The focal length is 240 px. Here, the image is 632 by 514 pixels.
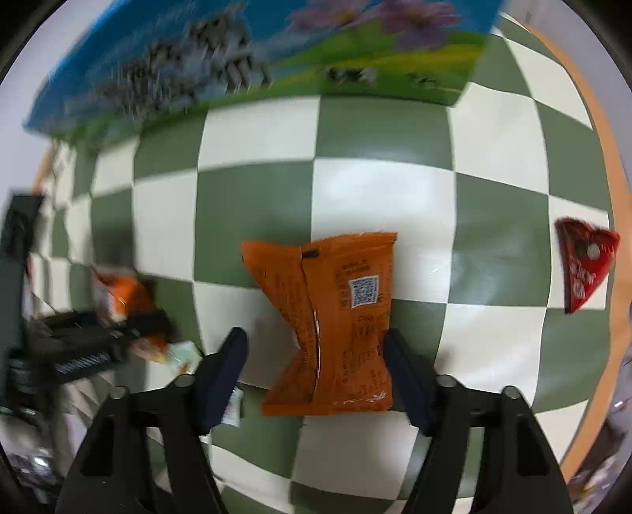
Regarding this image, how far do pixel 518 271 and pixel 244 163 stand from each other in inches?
7.28

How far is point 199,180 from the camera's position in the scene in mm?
153

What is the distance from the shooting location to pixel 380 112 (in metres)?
0.123

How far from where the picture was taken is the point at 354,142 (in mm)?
128

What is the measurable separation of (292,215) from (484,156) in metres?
0.123

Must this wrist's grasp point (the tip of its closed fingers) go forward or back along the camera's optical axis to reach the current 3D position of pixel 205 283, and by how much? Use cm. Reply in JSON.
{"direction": "forward", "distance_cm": 2.7}

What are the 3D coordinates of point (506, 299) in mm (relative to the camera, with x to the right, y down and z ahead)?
(115, 19, 112)

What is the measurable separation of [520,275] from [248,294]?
0.170m

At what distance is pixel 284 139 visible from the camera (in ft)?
0.453

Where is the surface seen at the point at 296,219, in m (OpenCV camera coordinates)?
(-0.011, -0.028, 0.139)

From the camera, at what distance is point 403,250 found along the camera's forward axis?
0.126m

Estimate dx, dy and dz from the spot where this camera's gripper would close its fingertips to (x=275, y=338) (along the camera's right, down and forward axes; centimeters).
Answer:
(-2.6, 0.7, 1.8)

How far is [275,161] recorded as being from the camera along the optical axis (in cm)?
14.0

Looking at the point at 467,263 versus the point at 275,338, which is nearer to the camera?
the point at 467,263

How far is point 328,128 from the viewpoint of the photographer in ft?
0.431

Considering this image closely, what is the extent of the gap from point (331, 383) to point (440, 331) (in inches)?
2.73

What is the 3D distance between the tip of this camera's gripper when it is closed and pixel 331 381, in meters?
0.030

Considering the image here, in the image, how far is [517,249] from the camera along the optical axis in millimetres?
108

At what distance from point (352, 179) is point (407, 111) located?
5.9 centimetres

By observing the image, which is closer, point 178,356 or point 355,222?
point 355,222

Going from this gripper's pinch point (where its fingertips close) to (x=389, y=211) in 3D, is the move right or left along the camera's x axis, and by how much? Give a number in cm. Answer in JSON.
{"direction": "right", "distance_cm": 3.9}

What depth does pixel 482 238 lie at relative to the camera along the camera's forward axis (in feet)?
0.374

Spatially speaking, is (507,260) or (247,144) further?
(247,144)

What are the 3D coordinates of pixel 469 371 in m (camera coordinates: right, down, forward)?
(0.094, 0.063, 0.118)

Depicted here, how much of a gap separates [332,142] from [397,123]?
0.042m
